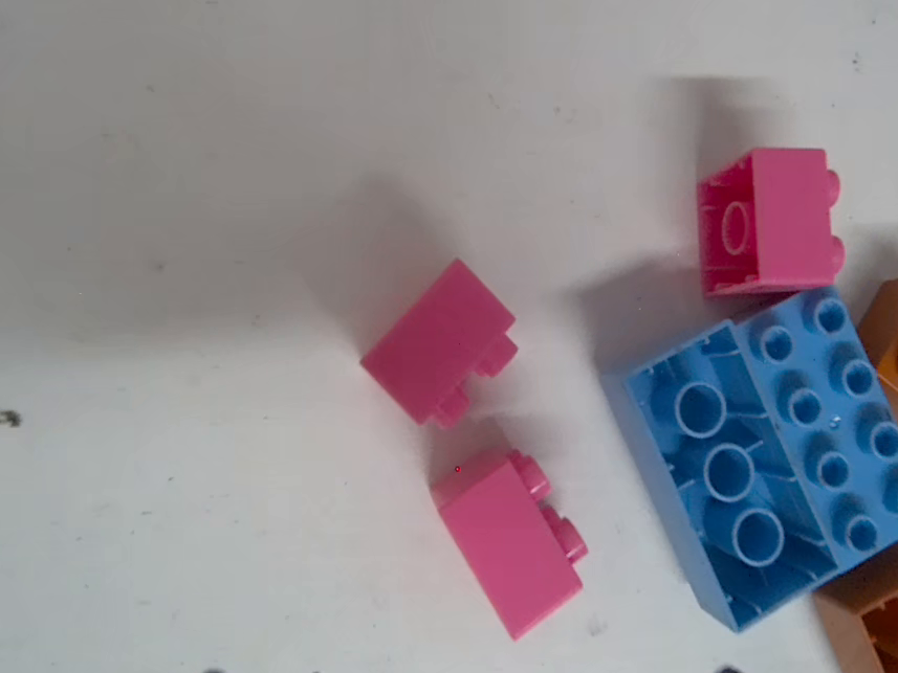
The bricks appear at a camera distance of 18 cm.
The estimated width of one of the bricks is 7 cm.
